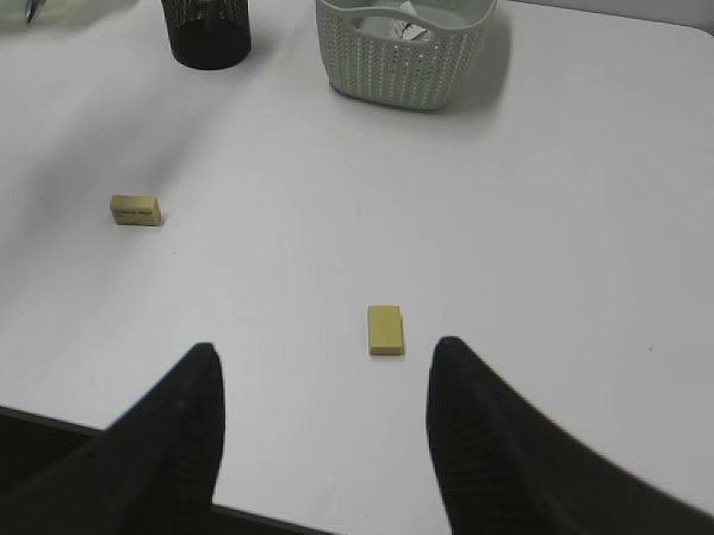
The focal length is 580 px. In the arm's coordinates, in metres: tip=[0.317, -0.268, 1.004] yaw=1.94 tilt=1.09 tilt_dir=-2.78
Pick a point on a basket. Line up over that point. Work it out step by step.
Basket: at (376, 66)
Spot straight below the gripper: below the image
Offset right in the image ≈ 0.048 m
Offset up in the image ≈ 0.380 m
Image right, in the arm's axes = (cos(yaw), sin(yaw)) = (cos(1.94), sin(1.94)) = (-0.361, 0.933)
Image up, in the arm's axes = (-sin(yaw), cos(yaw)) = (-0.933, -0.361)
Move = offset right × image right + offset up × image up = 0.048 × (-0.361, 0.933) + 0.380 × (-0.933, -0.361) = (-0.372, -0.092) m
New position = tip + move = (0.317, -0.268) + (-0.372, -0.092) = (-0.055, -0.360) m
Distance to move = √((-0.372)² + (-0.092)²) = 0.383 m
Lined up before the move (within 0.02 m)? 0.383 ≥ 0.02, so no
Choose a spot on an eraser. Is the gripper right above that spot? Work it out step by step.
Eraser: at (386, 330)
Spot straight below the gripper: below the image
Offset right in the image ≈ 0.042 m
Offset up in the image ≈ 0.144 m
Image right, in the arm's axes = (cos(yaw), sin(yaw)) = (cos(1.94), sin(1.94)) = (-0.361, 0.933)
Image up, in the arm's axes = (-sin(yaw), cos(yaw)) = (-0.933, -0.361)
Move = offset right × image right + offset up × image up = 0.042 × (-0.361, 0.933) + 0.144 × (-0.933, -0.361) = (-0.150, -0.013) m
New position = tip + move = (0.317, -0.268) + (-0.150, -0.013) = (0.167, -0.281) m
Distance to move = √((-0.150)² + (-0.013)²) = 0.151 m
Lined up (within 0.02 m)? 0.151 ≥ 0.02, so no
